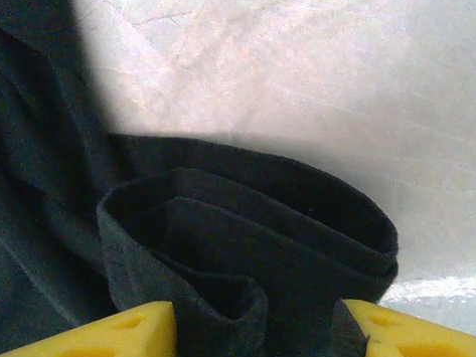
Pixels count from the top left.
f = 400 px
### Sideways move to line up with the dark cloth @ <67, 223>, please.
Left 75 mm.

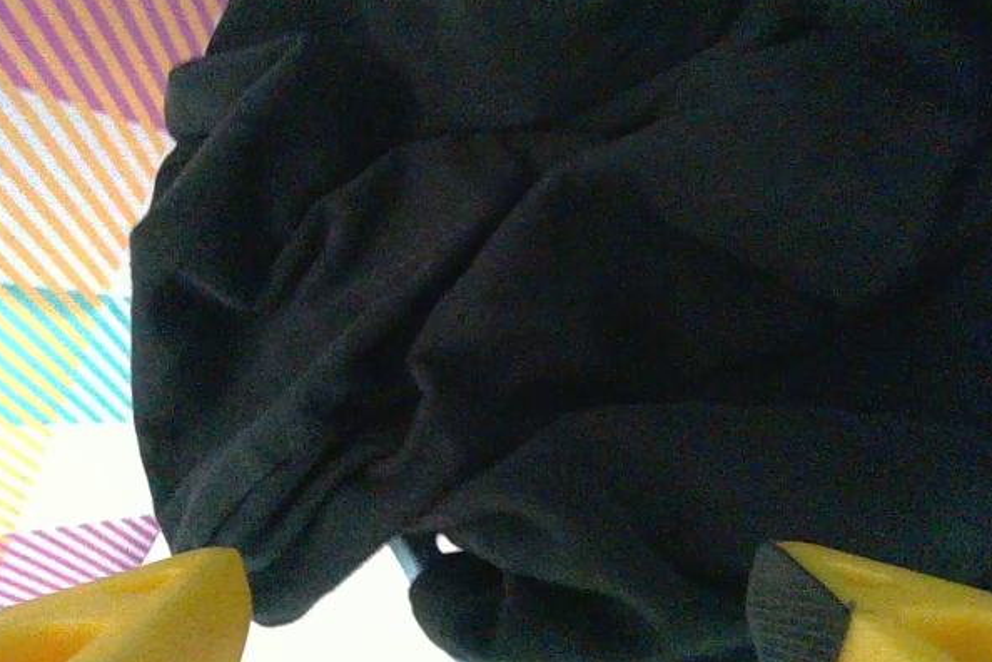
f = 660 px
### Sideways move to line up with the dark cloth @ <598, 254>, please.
Right 23 mm.

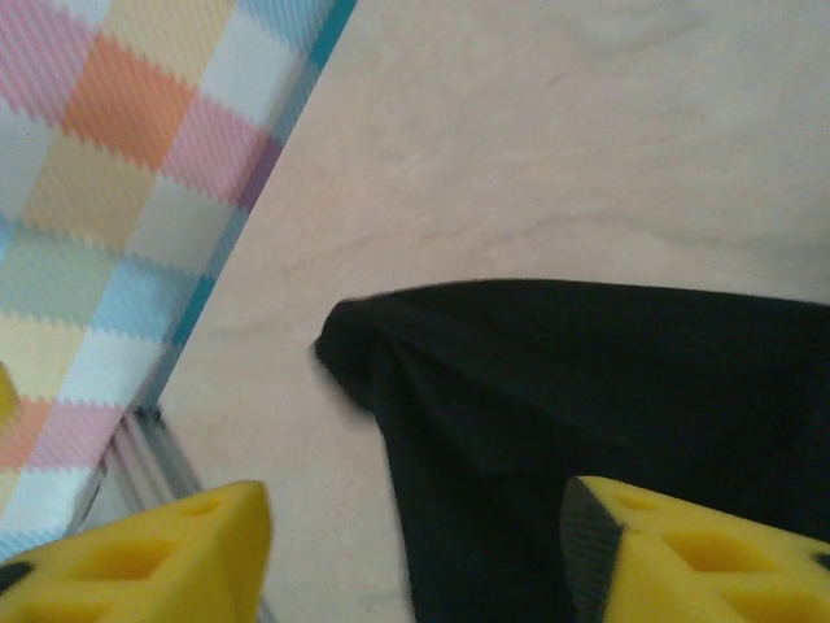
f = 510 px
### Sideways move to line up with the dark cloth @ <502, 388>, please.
Right 47 mm.

